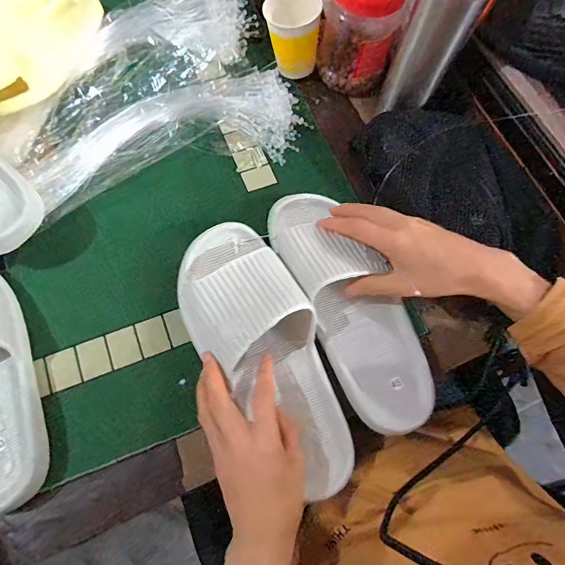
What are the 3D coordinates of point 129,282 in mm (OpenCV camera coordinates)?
(-172, 0, 441)

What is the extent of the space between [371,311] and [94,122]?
1.304ft

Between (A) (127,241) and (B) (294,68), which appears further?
(B) (294,68)

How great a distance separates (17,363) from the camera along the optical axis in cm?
38.4

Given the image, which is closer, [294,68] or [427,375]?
[427,375]

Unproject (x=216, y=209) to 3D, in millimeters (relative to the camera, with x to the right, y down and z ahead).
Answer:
(-80, -89, 479)

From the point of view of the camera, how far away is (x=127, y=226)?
462 mm

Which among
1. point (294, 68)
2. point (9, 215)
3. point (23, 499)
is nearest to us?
point (23, 499)

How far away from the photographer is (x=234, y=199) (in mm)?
485

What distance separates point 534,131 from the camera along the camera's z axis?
422mm

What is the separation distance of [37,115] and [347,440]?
521mm

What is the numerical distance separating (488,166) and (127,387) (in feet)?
1.593

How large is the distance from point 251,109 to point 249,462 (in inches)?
16.02

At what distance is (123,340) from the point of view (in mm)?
419

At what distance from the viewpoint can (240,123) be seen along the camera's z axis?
1.640 feet

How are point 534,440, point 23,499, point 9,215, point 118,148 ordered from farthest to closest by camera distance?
point 534,440, point 118,148, point 9,215, point 23,499

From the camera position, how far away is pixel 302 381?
0.394 metres

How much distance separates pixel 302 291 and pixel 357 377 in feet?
0.353

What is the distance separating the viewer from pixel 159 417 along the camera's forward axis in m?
0.394

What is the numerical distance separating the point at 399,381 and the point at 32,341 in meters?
0.377

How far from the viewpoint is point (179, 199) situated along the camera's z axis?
476 mm

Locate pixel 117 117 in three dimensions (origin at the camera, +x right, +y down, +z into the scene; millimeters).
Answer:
(-201, -201, 480)

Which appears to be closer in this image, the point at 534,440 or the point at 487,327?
the point at 487,327
